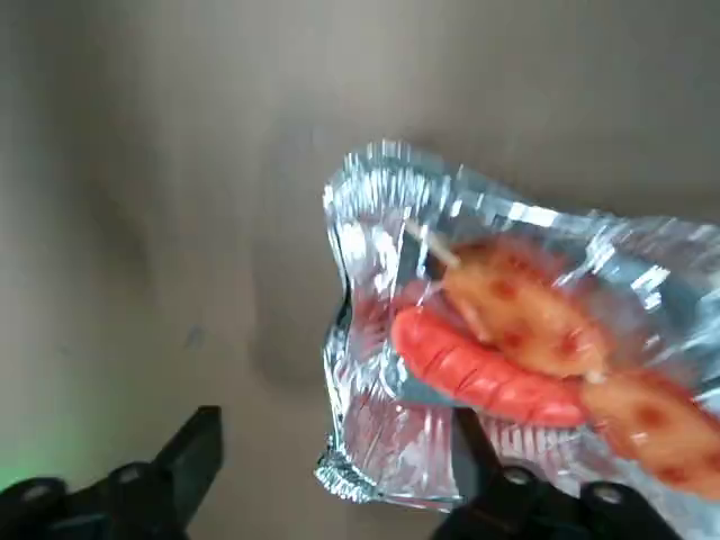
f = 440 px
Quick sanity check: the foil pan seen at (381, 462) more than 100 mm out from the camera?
yes
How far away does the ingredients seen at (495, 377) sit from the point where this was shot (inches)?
around 6.8 in
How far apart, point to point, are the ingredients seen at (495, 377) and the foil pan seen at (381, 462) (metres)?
around 0.059 m
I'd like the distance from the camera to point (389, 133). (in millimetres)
around 170 mm
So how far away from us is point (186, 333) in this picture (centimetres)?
around 23.0 cm
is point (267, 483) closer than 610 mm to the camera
yes
